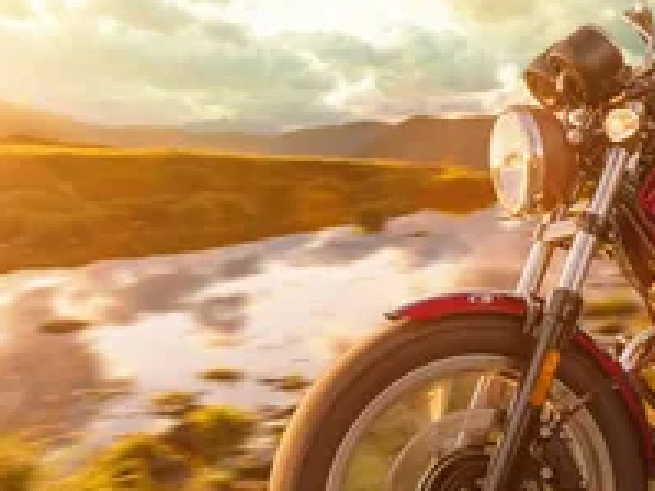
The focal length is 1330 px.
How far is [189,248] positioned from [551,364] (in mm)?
11779

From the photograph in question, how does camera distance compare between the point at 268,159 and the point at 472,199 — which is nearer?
the point at 472,199

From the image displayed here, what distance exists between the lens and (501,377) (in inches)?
125

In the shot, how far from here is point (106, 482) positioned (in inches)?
208

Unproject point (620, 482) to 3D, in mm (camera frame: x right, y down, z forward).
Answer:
(710, 575, 3170)

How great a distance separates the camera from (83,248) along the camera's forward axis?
49.9 ft

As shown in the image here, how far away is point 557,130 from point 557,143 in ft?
0.13

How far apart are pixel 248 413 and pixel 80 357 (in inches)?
100

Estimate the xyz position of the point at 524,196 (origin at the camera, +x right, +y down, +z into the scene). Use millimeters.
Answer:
(468, -117, 3105)

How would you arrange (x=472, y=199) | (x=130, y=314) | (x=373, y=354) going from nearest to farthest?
(x=373, y=354)
(x=130, y=314)
(x=472, y=199)

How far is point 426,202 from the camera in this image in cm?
1632

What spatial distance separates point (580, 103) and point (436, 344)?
68 cm

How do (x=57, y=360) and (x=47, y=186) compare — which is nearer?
(x=57, y=360)

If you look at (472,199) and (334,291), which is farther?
(472,199)

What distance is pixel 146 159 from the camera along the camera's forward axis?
22989 millimetres

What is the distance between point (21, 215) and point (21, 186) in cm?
352

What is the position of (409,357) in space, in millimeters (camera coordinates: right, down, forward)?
(188, 253, 3005)

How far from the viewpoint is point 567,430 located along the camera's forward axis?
126 inches

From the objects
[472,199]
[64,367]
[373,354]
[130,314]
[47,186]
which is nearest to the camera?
[373,354]

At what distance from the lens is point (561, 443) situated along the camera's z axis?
3.17 m

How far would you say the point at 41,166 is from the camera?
77.4ft

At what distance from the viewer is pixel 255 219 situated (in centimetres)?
1652

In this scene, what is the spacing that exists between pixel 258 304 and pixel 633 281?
6.90m
